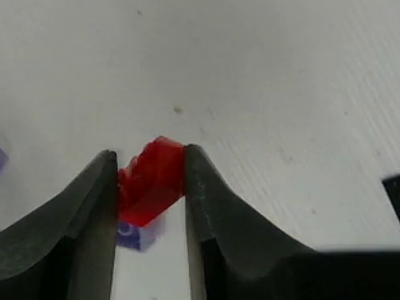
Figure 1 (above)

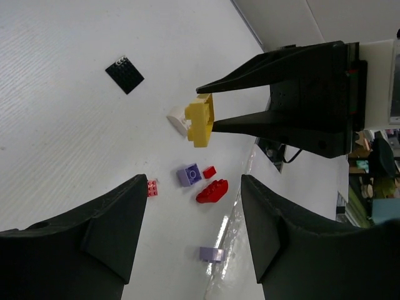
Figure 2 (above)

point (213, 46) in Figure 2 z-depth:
22.3 in
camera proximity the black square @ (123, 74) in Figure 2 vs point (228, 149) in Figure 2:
the black square @ (123, 74) in Figure 2
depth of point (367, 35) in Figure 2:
27.3 in
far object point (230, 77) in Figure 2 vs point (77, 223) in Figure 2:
point (230, 77) in Figure 2
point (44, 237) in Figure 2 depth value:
2.2 in
